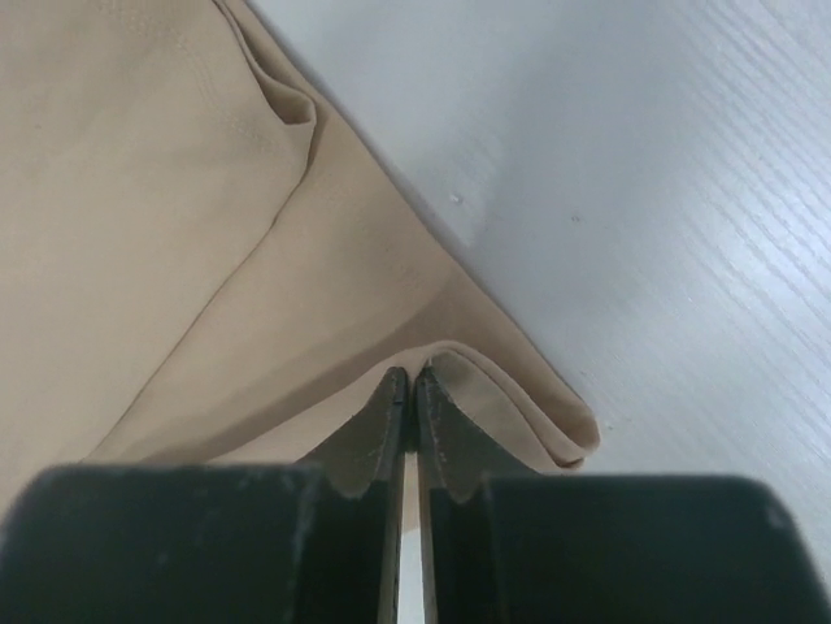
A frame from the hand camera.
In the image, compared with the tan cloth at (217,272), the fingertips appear lower.
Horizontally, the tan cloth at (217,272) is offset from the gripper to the left.
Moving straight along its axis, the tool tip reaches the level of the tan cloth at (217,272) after 6 cm.
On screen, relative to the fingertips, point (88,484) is lower.
